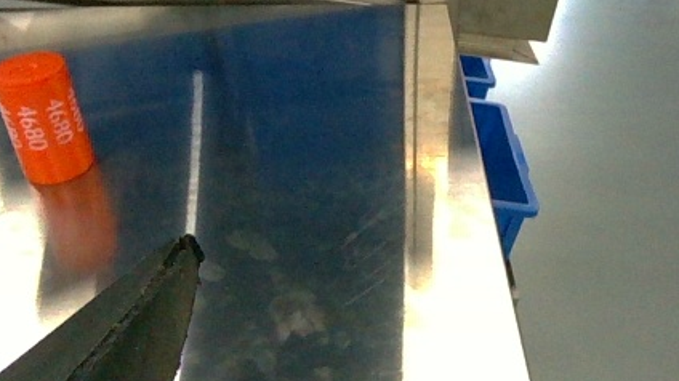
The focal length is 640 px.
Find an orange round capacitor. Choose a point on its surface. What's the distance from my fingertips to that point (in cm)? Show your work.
Where the fingertips would meet: pixel (450, 255), depth: about 10.1 cm
Orange round capacitor: pixel (34, 88), depth: about 41.9 cm
Forward = object depth - fingertip depth = 41.9 - 10.1 = 31.8 cm
Right of the fingertips: about -24.4 cm
Down from the fingertips: about -3.7 cm
Straight-line distance = sqrt(forward^2 + right^2 + down^2) = sqrt(31.8^2 + (-24.4)^2 + (-3.7)^2) = 40.3 cm
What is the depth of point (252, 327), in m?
0.348
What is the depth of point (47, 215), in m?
0.429
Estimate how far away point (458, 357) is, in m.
0.332
